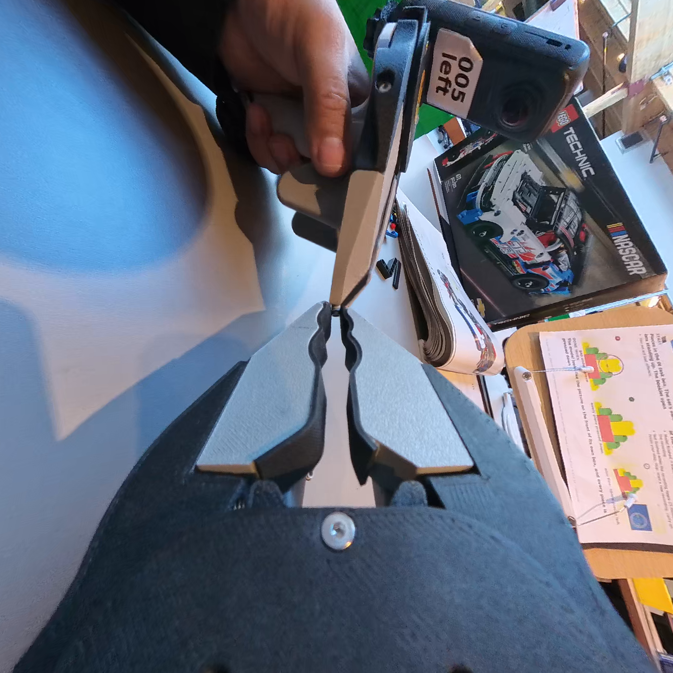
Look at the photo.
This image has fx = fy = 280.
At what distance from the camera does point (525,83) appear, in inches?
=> The depth is 6.0 inches.
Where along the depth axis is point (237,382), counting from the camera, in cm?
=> Around 8.7 centimeters.
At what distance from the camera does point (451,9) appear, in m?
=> It's roughly 0.155 meters from the lens.
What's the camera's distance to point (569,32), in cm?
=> That's 218.4 centimeters.
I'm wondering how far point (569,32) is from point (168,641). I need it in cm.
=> Just about 369.3 centimeters.
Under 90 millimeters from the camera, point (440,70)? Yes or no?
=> no
